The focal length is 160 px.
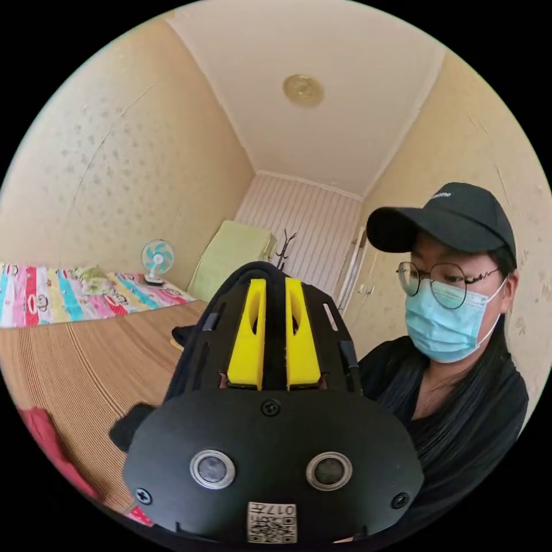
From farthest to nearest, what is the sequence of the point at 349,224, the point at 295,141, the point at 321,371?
1. the point at 349,224
2. the point at 295,141
3. the point at 321,371

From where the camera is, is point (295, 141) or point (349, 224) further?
point (349, 224)

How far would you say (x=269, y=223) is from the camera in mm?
2838

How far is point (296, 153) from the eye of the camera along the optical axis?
7.022 ft

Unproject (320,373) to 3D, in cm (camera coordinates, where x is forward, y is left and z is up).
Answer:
(6.3, -1.8, -4.0)

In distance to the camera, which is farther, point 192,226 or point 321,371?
point 192,226

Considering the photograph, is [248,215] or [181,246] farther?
[248,215]

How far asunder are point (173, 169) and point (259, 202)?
5.794ft

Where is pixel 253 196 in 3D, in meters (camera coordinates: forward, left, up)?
(2.881, 0.512, 1.658)

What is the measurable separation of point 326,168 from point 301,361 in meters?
3.062

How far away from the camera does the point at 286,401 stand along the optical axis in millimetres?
48

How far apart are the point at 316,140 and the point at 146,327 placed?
2857 millimetres

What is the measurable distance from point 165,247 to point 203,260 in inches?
40.46

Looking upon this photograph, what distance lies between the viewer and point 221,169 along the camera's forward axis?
2.009 m

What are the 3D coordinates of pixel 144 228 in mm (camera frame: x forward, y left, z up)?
(1321, 1478, 577)

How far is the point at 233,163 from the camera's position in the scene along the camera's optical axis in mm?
2166

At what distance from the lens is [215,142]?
1.627 meters

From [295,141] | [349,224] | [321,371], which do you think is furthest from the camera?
[349,224]

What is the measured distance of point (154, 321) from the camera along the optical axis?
0.894 m

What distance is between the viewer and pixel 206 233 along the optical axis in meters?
2.339

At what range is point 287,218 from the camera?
9.176 feet

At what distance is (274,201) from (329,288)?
1.894 metres

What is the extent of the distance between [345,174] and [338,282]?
6.167 feet
